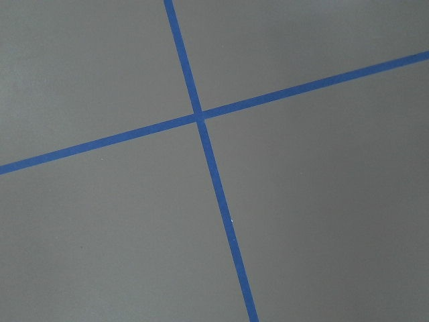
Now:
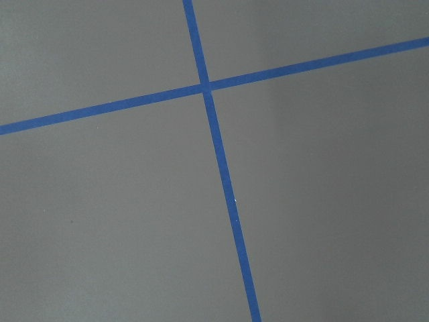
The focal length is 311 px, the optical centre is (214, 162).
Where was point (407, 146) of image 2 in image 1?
[395, 161]
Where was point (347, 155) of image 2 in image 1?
[336, 173]
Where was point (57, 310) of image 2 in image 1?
out of view
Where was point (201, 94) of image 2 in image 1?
[195, 123]
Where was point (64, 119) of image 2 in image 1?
[71, 152]
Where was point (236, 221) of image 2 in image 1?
[234, 240]
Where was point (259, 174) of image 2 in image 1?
[253, 195]
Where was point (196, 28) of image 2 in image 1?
[187, 63]
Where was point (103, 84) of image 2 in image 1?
[105, 119]
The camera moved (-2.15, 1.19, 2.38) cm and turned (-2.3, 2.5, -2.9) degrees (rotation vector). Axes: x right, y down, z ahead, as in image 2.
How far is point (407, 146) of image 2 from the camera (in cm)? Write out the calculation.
Same point in image 1: (395, 161)
Lens distortion: small
With the camera's turn undone = (395, 161) rotated by (2.3, -2.5, 2.9) degrees = (377, 157)
Shift in x = 377 - 407 = -30 px
Pixels from centre = 377 - 214 = 163 px
Depth = (focal length × move right - pixels from centre × move ahead) / shift = (311 × (-2.15) - 163 × 2.38) / (-30) = (-668.65 - 387.94) / (-30) = -1056.59 / (-30) = 35.2 cm
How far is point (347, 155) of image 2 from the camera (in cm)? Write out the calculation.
Same point in image 1: (336, 173)
Lens distortion: small
With the camera's turn undone = (336, 173) rotated by (2.3, -2.5, 2.9) degrees = (320, 166)
Shift in x = 320 - 347 = -27 px
Pixels from centre = 320 - 214 = 106 px
Depth = (focal length × move right - pixels from centre × move ahead) / shift = (311 × (-2.15) - 106 × 2.38) / (-27) = (-668.65 - 252.28) / (-27) = -920.93 / (-27) = 34.1 cm
